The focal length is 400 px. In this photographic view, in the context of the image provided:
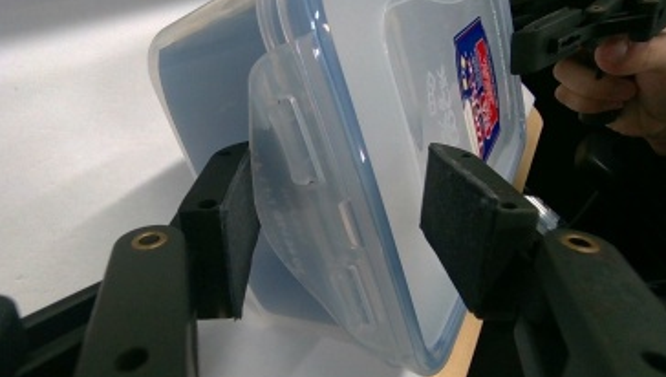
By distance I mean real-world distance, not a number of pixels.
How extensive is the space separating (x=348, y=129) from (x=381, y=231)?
28 mm

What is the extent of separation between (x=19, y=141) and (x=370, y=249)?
131 millimetres

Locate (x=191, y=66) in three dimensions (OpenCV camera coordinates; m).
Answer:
(-0.043, -0.037, 0.118)

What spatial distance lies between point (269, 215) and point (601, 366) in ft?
0.276

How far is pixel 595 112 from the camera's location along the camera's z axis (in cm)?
27.2

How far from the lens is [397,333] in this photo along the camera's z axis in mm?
114

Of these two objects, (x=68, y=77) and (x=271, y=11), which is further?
(x=68, y=77)

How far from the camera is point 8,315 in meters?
0.054

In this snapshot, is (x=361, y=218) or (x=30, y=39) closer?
(x=361, y=218)

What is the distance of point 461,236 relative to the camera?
0.090 meters

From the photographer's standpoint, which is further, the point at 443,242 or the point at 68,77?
the point at 68,77

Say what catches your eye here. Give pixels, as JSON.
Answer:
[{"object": "container", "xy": [385, 75]}]

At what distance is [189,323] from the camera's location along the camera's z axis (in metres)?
0.055

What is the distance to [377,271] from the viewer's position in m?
0.106

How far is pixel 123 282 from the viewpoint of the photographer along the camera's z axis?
61mm

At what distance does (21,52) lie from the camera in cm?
15.4

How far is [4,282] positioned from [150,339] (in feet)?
0.321

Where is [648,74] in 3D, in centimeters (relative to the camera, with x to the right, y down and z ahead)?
(17.6, -6.4, 22.8)
